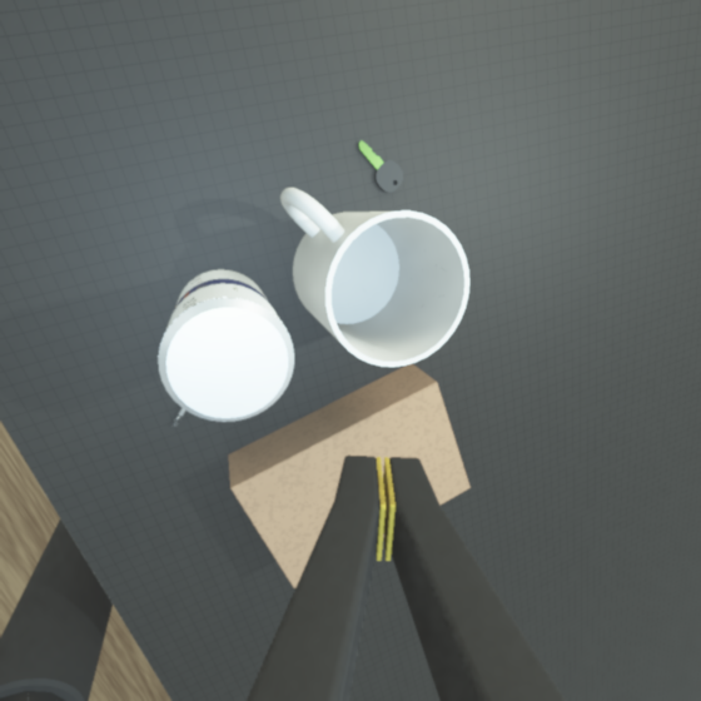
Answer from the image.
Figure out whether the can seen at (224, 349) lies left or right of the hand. left
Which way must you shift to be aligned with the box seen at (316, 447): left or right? left
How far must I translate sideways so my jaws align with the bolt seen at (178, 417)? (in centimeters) left by 14.6 centimeters
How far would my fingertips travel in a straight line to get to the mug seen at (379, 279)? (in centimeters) 24.8 centimeters
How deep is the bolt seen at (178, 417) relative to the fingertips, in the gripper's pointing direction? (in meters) 0.192 meters
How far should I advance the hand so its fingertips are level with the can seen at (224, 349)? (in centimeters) 9.5 centimeters
